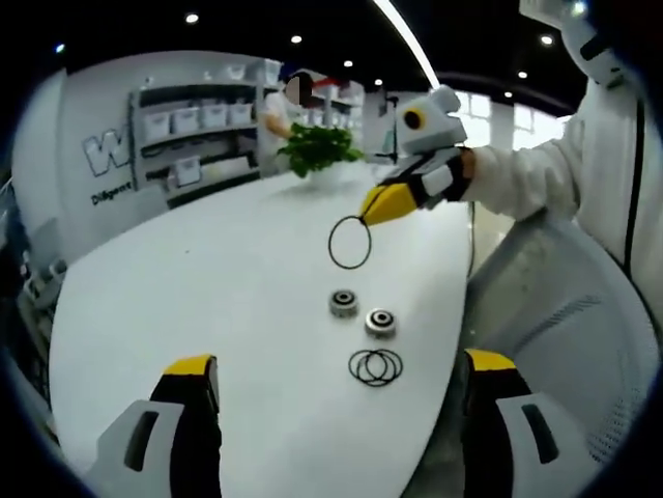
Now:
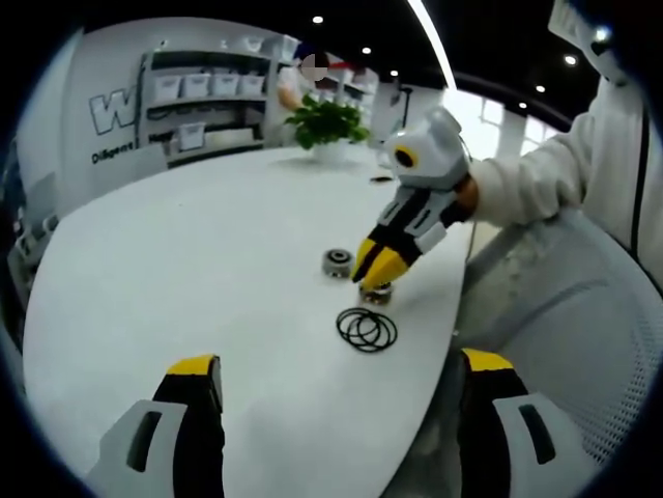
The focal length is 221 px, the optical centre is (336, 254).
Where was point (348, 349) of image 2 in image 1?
[359, 386]
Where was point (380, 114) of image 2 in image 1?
[370, 126]
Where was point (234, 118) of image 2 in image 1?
[228, 148]
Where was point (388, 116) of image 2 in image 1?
[379, 128]
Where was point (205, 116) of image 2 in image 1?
[199, 149]
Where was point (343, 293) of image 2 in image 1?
[351, 333]
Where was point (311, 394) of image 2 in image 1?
[329, 428]
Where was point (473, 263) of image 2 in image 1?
[474, 280]
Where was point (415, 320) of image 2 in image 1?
[419, 349]
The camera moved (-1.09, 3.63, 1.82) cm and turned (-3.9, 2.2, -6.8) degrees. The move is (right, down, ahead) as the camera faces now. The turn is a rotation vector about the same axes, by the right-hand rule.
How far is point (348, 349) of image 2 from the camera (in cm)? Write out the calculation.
In image 1: (359, 386)
Lens distortion: too large to triangulate
Depth by eye ≈ 19.4 cm
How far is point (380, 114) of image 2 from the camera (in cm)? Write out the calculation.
In image 1: (370, 126)
Lens distortion: too large to triangulate
Depth by eye ≈ 435.1 cm
